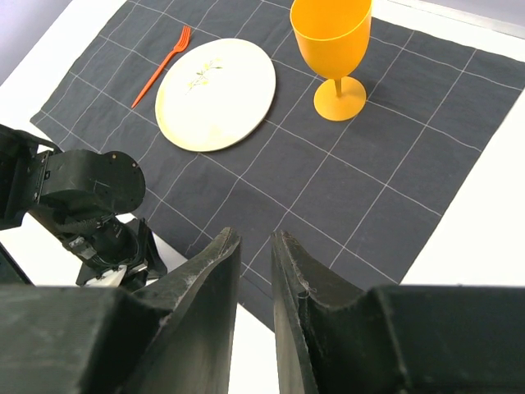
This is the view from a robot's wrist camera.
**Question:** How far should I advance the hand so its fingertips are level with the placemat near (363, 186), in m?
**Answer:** About 0.199 m along the axis.

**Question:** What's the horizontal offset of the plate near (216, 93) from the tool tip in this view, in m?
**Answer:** My estimate is 0.072 m to the left.

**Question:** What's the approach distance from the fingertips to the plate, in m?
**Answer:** That'd be 0.384 m.

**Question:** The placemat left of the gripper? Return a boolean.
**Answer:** false

